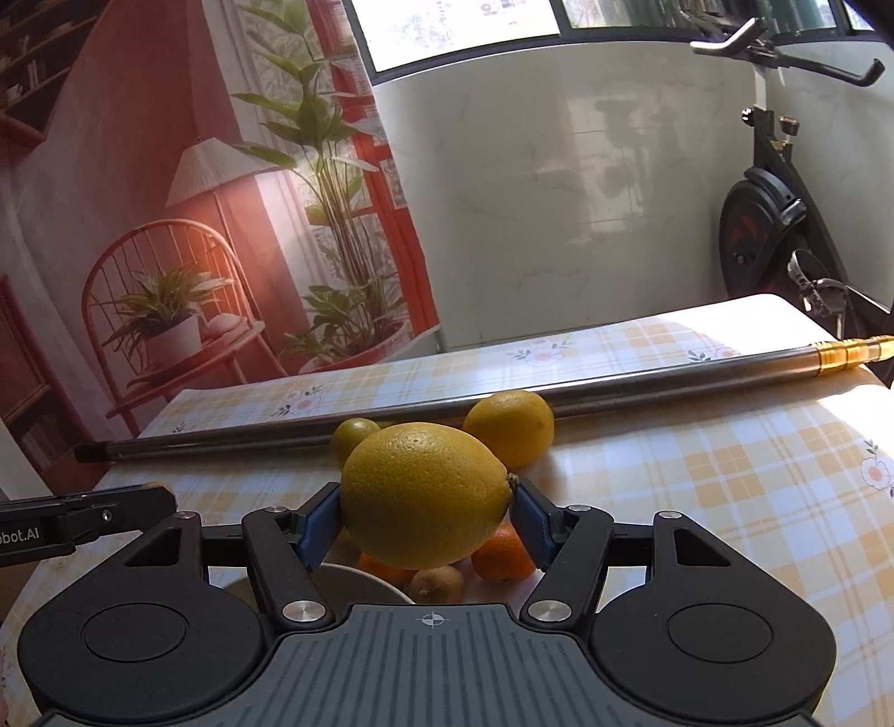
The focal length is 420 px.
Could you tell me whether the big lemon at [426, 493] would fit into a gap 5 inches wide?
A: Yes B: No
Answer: A: Yes
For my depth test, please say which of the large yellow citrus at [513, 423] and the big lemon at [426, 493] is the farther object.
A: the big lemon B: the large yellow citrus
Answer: B: the large yellow citrus
